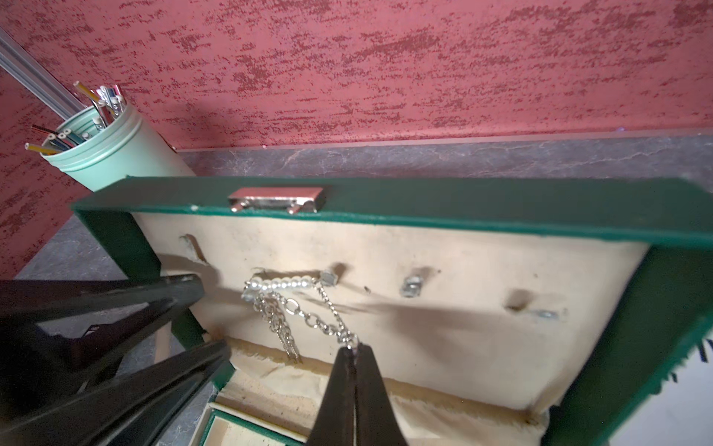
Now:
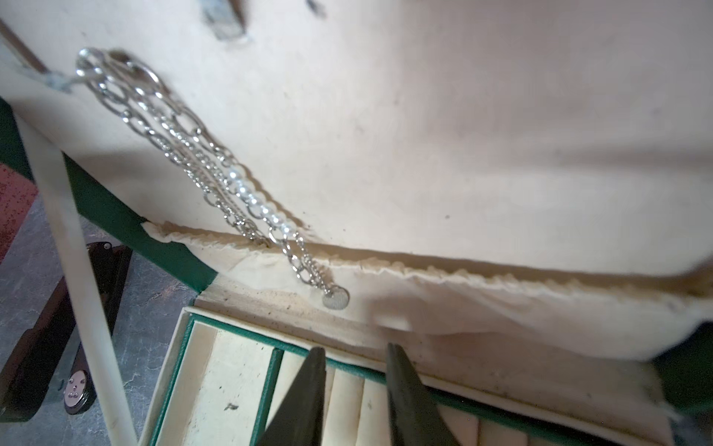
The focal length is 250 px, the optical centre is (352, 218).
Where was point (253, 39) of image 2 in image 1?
[336, 290]
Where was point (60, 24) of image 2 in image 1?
[236, 255]
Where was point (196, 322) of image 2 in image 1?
[216, 418]
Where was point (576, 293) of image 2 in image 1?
[479, 417]
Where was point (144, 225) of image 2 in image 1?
[203, 336]
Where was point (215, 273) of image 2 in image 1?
[233, 371]
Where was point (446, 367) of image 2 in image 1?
out of view
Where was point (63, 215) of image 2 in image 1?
[164, 332]
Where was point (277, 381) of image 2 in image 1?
out of view
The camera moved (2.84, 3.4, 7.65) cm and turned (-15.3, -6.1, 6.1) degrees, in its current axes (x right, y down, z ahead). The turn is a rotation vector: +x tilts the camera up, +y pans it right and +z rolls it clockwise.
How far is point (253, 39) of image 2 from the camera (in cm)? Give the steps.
Match in image 1: (336, 290)
Lens distortion: small, but non-square pixels can throw off triangulation
Depth ≈ 5.2 cm
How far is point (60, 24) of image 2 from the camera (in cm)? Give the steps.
Match in image 1: (236, 255)
Lens distortion: small, but non-square pixels can throw off triangulation
Depth ≈ 6.5 cm
